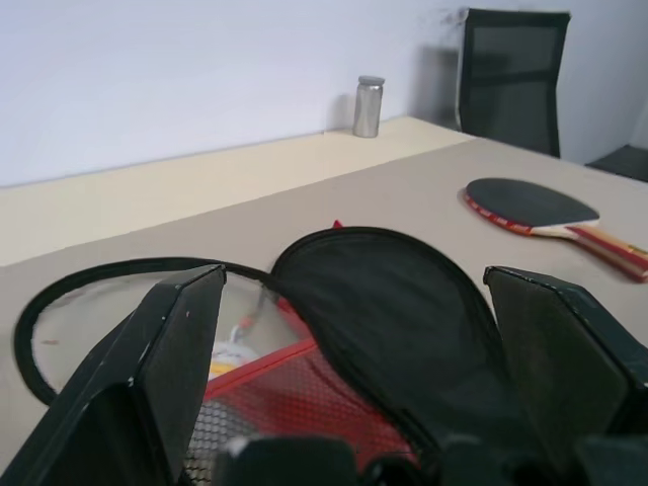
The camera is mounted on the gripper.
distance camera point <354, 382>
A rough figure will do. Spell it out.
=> Twenty-four centimetres
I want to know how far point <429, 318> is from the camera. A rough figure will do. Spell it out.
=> Thirty-three centimetres
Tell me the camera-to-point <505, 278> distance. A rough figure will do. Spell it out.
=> Ten centimetres
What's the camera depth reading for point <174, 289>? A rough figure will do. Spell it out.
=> Eight centimetres
